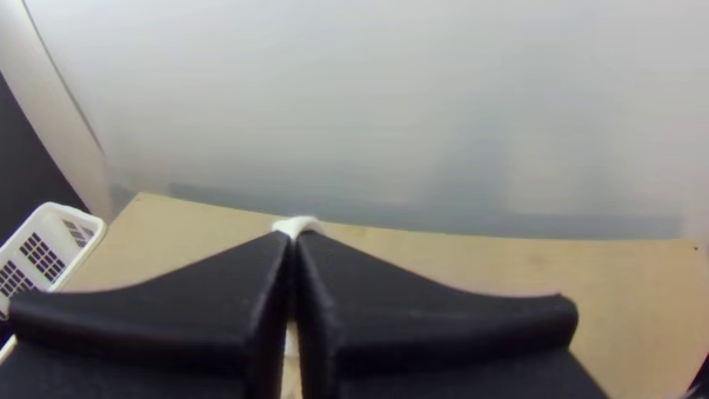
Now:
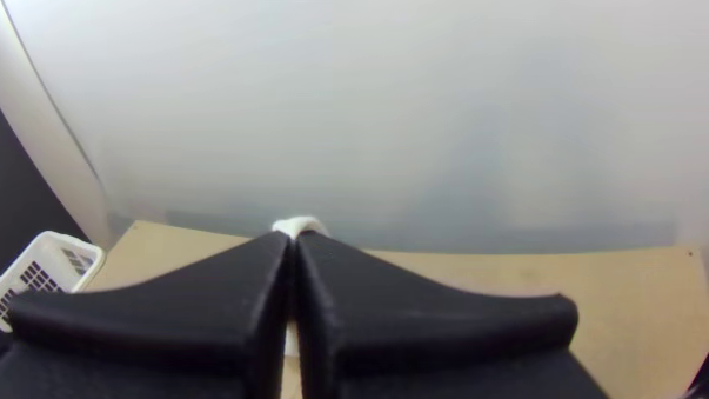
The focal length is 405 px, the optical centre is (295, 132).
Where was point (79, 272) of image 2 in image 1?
[79, 244]
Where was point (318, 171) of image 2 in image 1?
[325, 147]
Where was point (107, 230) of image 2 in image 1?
[109, 200]
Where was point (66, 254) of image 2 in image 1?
[67, 226]
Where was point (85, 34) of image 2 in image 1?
[93, 5]
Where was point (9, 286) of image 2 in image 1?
[9, 258]
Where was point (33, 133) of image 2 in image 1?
[37, 105]
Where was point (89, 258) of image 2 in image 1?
[90, 229]
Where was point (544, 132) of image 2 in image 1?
[555, 117]
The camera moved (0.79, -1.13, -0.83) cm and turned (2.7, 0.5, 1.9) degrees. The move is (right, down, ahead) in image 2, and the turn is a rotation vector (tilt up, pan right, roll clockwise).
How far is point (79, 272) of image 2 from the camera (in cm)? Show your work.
In image 1: (79, 244)
Lens distortion: too large to triangulate
Estimated depth ≈ 107.9 cm
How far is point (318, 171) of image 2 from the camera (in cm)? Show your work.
In image 1: (325, 147)
Lens distortion: small
Corrected for the turn = (325, 147) rotated by (-2.7, -0.5, -1.9) degrees = (322, 165)
Parallax in y = 165 - 171 = -6 px, too small to triangulate
Estimated depth ≈ 79.0 cm
